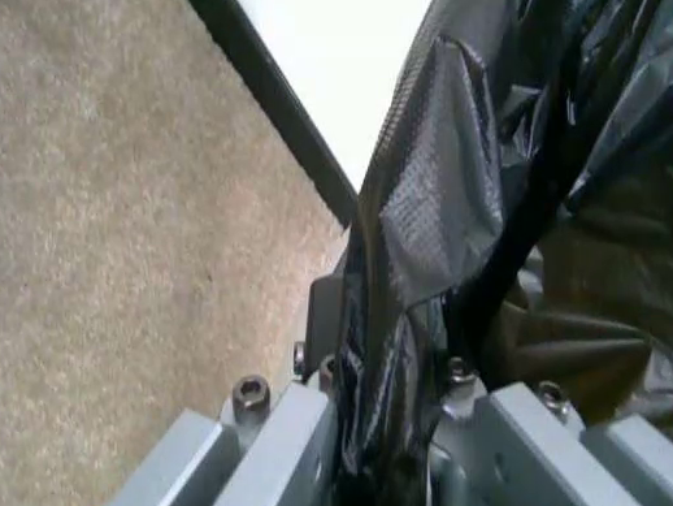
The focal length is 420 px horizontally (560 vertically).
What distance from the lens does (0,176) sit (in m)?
0.320

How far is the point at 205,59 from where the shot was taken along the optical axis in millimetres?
477

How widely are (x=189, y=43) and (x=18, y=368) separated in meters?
0.289

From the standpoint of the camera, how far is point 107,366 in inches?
14.75

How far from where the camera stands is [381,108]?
1.589 feet

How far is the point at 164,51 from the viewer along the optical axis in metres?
0.436

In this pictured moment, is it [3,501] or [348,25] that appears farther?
[348,25]

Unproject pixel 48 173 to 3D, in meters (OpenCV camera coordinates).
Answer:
(-0.240, -0.049, 0.347)

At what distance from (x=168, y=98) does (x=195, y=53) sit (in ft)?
0.179

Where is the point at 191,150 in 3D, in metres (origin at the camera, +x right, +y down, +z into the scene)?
(-0.158, -0.084, 0.459)

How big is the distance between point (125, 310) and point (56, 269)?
6.4 cm

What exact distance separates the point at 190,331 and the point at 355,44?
0.931 ft

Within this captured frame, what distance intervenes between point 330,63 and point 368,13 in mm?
67

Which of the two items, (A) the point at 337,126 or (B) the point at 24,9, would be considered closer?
(B) the point at 24,9

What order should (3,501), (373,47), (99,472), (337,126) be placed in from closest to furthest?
(3,501), (99,472), (373,47), (337,126)

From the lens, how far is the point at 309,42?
454 mm

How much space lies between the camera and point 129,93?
40.6cm

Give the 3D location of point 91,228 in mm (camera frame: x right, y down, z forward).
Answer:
(-219, -16, 372)

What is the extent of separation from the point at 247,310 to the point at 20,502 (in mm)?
255

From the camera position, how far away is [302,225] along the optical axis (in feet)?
1.944

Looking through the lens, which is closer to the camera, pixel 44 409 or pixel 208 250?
pixel 44 409

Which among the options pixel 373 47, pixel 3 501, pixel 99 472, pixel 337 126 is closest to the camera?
pixel 3 501

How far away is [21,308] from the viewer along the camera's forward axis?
1.069ft
